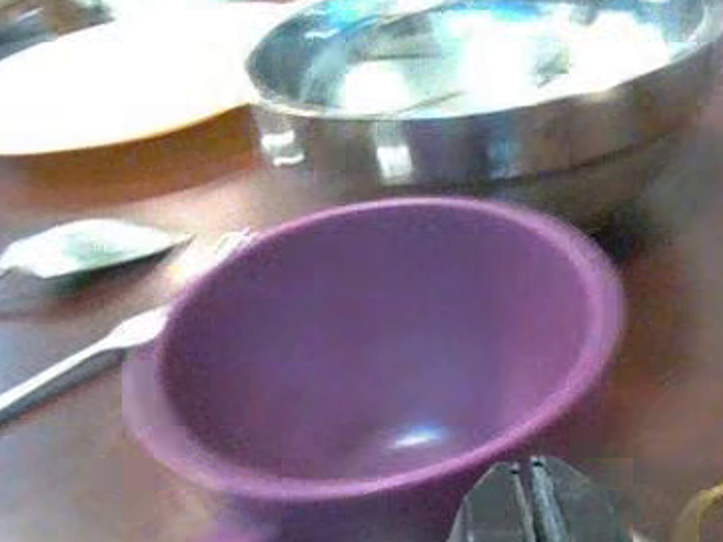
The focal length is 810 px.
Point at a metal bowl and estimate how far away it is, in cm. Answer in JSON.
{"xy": [382, 93], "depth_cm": 32.6}
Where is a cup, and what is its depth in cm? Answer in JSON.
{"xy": [386, 349], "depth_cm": 21.9}
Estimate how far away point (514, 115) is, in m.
0.23
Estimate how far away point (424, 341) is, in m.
0.22
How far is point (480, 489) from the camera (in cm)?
9.2
